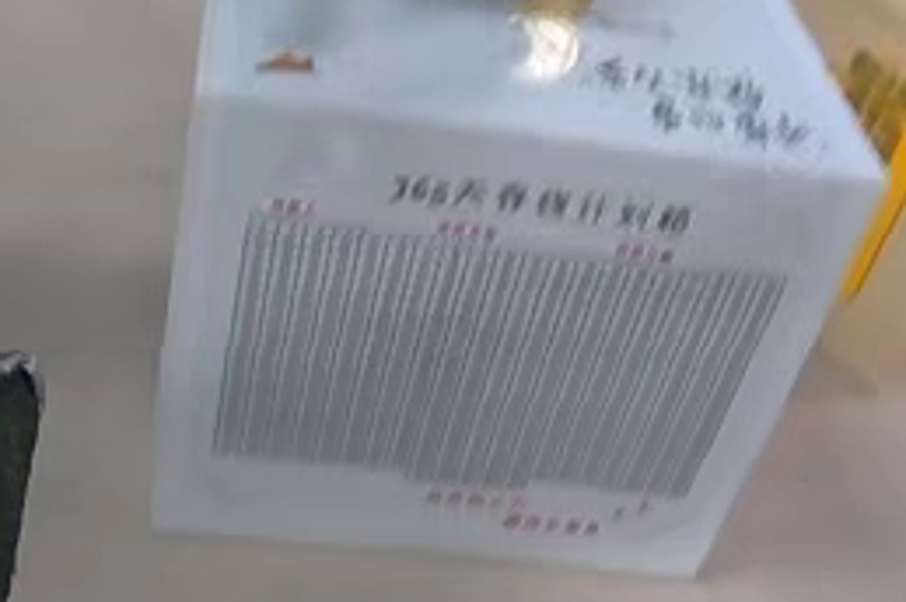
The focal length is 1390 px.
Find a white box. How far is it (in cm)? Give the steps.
Pixel: (508, 264)
Edges: (182, 201), (838, 283)
Size in pixels = sqrt((838 - 182)^2 + (283 - 201)^2) = 661 px
Physical size: about 15.4 cm
Distance = focal length * physical size / size in pixels = 1390 * 15.4 / 661 = 32.4 cm
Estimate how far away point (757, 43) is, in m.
0.348
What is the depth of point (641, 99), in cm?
31.9
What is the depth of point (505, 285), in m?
0.323
